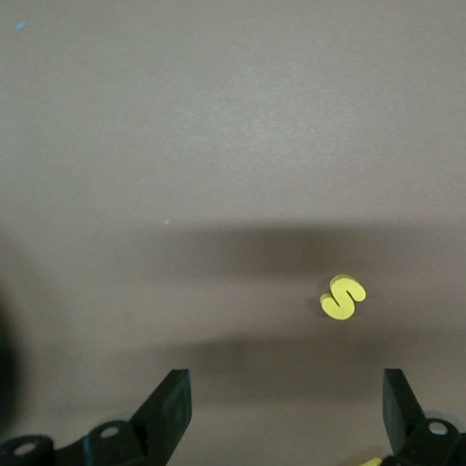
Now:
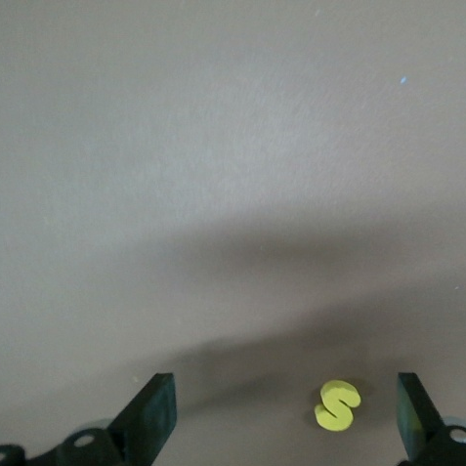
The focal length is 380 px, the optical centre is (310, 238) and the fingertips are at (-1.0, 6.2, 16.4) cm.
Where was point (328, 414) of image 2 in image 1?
[333, 302]
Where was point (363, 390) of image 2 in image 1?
[369, 289]
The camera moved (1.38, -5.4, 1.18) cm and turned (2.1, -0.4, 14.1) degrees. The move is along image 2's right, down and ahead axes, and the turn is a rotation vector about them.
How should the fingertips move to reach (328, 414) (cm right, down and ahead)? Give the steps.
Same point in image 1: (333, 302)
Lens distortion: small
Without the rotation = (333, 302) rotated by (-2.1, 0.4, -14.1) degrees = (353, 308)
Shift in y = 308 - 414 = -106 px
Pixels from centre = 308 - 238 = 70 px
Depth = (focal length * move down - pixels from centre * move ahead) / shift = (380 * (-5.4) - 70 * 1.18) / (-106) = (-2052 - 82.6) / (-106) = -2134.6 / (-106) = 20.1 cm
Right of the camera = (x - centre x) * depth / focal length = (328 - 310) * 20.1 / 380 = 1.0 cm
Down from the camera = (y - centre y) * depth / focal length = (414 - 238) * 20.1 / 380 = 9.3 cm
Offset = (right, down, depth) - fingertips = (1.0, 9.3, 20.1) - (-1.0, 6.2, 16.4) = (2.0, 3.1, 3.7) cm
Would closing now pinch that exact spot? no
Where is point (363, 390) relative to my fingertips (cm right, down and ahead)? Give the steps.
Same point in image 1: (369, 289)
Lens distortion: small
Without the rotation = (369, 289) rotated by (-2.1, 0.4, -14.1) degrees = (384, 287)
Shift in y = 287 - 390 = -103 px
Pixels from centre = 287 - 238 = 49 px
Depth = (focal length * move down - pixels from centre * move ahead) / shift = (380 * (-5.4) - 49 * 1.18) / (-103) = (-2052 - 57.82) / (-103) = -2109.82 / (-103) = 20.5 cm
Right of the camera = (x - centre x) * depth / focal length = (363 - 310) * 20.5 / 380 = 2.9 cm
Down from the camera = (y - centre y) * depth / focal length = (390 - 238) * 20.5 / 380 = 8.2 cm
Offset = (right, down, depth) - fingertips = (2.9, 8.2, 20.5) - (-1.0, 6.2, 16.4) = (3.9, 2.0, 4.1) cm
Would closing now pinch that exact spot? no
